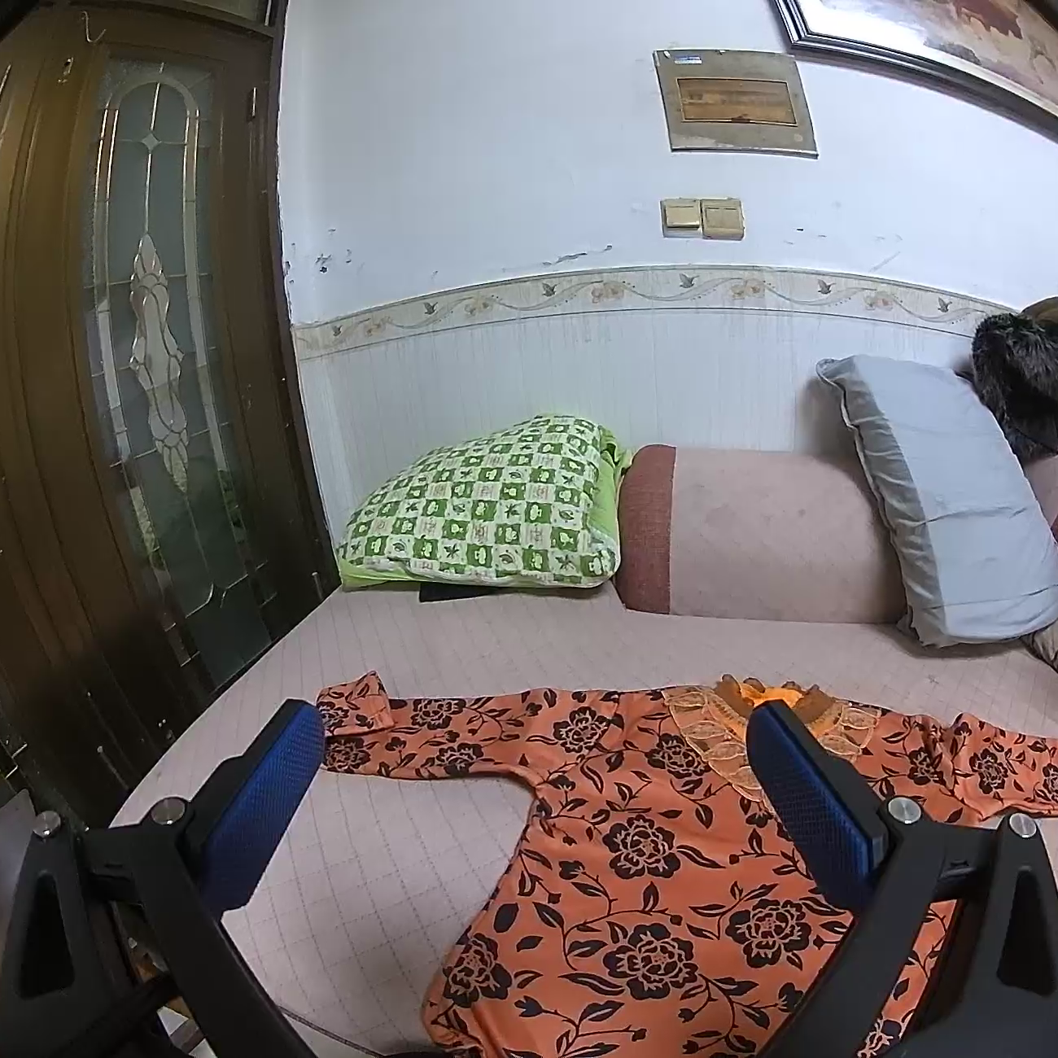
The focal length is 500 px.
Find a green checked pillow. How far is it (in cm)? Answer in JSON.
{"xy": [513, 509], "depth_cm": 82.2}
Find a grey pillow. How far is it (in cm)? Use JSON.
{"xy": [961, 574], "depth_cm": 53.4}
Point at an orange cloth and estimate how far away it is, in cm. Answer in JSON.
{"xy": [653, 909], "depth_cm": 34.5}
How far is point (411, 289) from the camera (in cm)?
105.0
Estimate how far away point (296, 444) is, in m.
1.18
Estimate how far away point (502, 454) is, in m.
0.90
